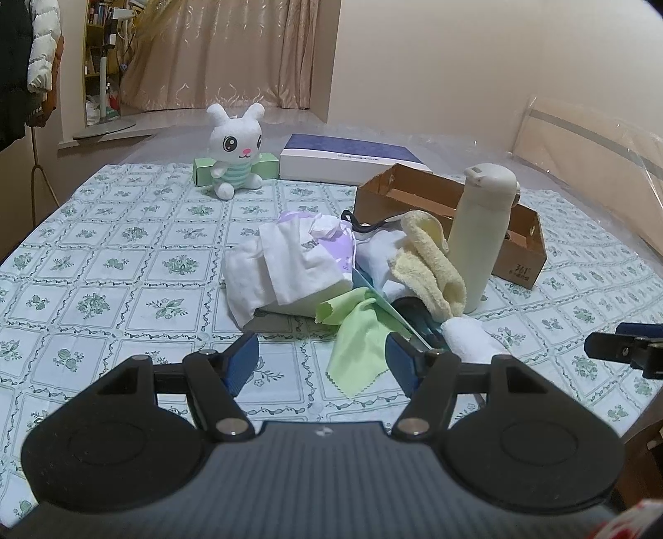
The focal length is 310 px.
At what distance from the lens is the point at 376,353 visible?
295mm

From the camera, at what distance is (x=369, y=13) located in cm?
109.0

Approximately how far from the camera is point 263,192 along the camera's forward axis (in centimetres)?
61.0

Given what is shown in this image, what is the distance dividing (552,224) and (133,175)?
1090 millimetres

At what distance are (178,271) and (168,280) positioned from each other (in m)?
0.021

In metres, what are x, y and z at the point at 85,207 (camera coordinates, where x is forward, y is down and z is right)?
(0.477, -0.110, -0.472)

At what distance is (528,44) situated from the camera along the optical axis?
3.912 ft

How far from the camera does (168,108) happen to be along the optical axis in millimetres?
1790

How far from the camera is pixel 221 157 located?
1.737ft

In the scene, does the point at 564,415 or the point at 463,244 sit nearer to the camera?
the point at 564,415

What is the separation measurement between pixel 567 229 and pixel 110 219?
1088 mm

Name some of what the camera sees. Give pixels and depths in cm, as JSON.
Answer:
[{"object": "green box", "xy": [265, 164], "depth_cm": 65.6}, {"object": "white plush rabbit", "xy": [234, 149], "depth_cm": 52.6}, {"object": "green cloth", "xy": [359, 344], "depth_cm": 29.3}]

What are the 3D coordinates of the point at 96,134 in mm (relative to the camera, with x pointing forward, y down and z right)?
(1133, -636, -1119)

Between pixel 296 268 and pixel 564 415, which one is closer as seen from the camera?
pixel 564 415

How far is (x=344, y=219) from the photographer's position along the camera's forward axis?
1.382ft

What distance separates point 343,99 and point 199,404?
1512mm

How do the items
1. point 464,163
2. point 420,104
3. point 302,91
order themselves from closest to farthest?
point 464,163, point 420,104, point 302,91

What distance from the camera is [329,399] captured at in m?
0.249
